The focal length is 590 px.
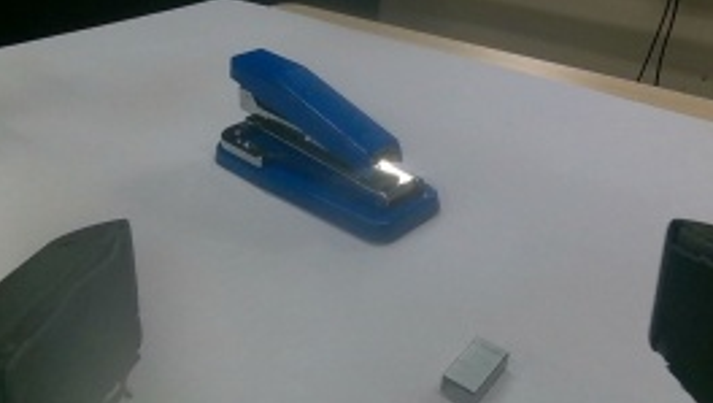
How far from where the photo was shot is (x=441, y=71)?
47.3 centimetres

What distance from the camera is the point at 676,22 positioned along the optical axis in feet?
4.484

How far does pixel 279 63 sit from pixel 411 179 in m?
0.097

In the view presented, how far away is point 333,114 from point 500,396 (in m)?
0.153

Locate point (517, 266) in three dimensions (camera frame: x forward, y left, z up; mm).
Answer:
(259, -70, -28)

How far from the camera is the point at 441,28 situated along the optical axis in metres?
1.715

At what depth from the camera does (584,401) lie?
0.644 ft

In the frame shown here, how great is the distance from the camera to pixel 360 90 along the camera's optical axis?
1.441 ft

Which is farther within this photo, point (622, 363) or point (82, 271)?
point (622, 363)

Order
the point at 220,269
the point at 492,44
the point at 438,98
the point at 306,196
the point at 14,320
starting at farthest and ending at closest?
the point at 492,44
the point at 438,98
the point at 306,196
the point at 220,269
the point at 14,320

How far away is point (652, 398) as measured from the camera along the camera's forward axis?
19.8 cm

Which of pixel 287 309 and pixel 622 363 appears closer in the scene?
pixel 622 363

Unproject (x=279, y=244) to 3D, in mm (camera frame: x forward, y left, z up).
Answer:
(271, 36, -20)

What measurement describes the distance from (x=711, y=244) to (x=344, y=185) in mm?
217

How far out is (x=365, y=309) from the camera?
9.22 inches

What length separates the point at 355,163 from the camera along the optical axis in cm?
28.0

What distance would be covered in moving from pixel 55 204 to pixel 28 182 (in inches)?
1.38
